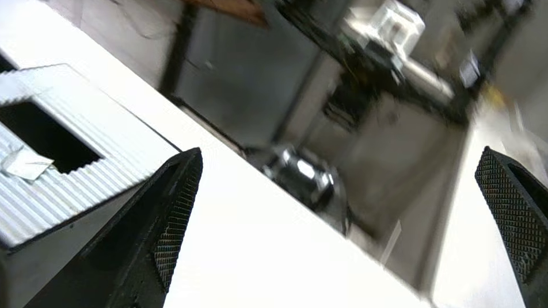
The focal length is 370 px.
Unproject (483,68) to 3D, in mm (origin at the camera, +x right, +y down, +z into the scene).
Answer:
(658, -272, 1108)

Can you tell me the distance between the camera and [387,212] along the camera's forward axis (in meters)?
1.447

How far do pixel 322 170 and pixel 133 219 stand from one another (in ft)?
3.917

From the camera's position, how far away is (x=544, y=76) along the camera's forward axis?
59.95 inches

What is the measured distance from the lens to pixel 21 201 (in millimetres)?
204

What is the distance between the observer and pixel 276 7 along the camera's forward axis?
121.8 cm

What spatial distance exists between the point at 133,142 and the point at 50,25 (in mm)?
469

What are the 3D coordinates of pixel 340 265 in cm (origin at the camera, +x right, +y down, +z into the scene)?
(8.6, 14.4, 46.5)

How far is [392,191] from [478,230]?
0.775 metres

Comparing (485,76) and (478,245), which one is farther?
(485,76)

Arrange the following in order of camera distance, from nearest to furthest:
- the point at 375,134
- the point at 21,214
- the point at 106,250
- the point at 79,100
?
the point at 106,250, the point at 21,214, the point at 79,100, the point at 375,134

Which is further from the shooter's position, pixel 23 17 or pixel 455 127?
pixel 455 127

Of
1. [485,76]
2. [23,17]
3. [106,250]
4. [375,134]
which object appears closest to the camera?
[106,250]

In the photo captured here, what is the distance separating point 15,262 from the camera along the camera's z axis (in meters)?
0.193

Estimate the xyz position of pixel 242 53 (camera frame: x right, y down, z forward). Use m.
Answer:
(-0.130, -0.422, 1.590)

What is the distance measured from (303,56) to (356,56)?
0.393m

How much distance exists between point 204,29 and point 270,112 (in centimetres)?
44.7

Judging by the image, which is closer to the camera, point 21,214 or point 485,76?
point 21,214

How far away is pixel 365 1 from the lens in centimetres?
144.9

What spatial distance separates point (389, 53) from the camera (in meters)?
1.064

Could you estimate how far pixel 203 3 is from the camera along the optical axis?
107.7cm

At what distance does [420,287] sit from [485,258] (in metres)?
0.172

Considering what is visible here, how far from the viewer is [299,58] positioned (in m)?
1.469
